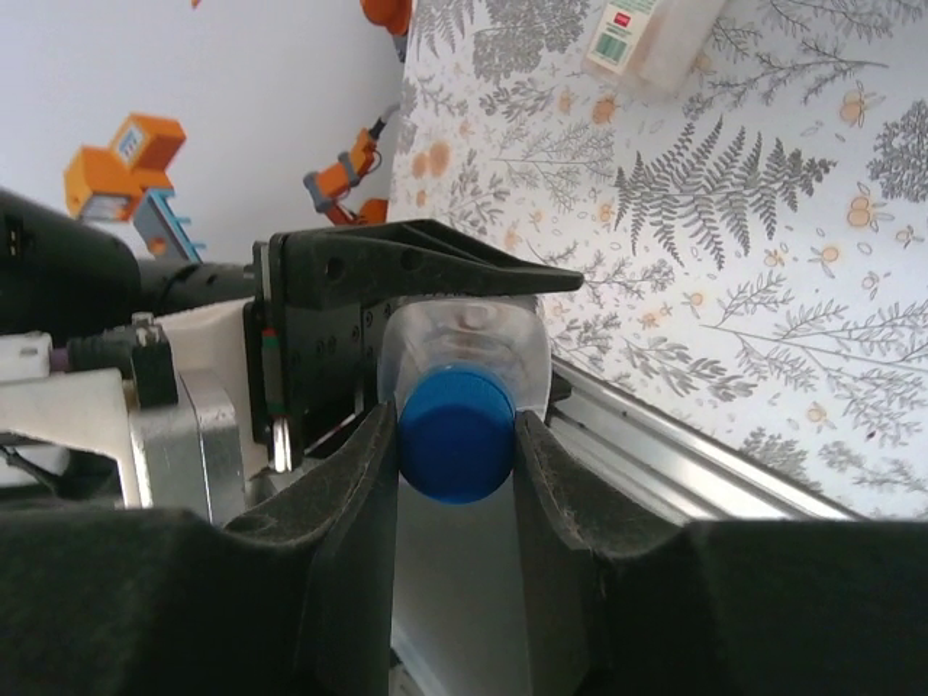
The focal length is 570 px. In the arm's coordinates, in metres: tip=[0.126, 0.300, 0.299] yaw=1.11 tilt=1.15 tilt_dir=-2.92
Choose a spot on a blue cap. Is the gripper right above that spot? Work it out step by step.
Blue cap: at (458, 413)
Going straight down, the gripper lands at: (460, 419)
Offset right in the picture ≈ 0.009 m
Offset up in the picture ≈ 0.004 m
Picture right, in the arm's axes = (cos(yaw), sin(yaw)) = (cos(1.11), sin(1.11)) = (0.445, 0.896)
Picture up, in the arm's axes = (-sin(yaw), cos(yaw)) = (-0.896, 0.445)
Move = offset right × picture right + offset up × picture up = 0.009 × (0.445, 0.896) + 0.004 × (-0.896, 0.445) = (0.000, 0.010) m
New position = tip + move = (0.126, 0.300) + (0.000, 0.010) = (0.126, 0.310) m
Length of the move = √(0.000² + 0.010²) = 0.010 m
Lined up (within 0.02 m)? 0.010 < 0.02, so yes
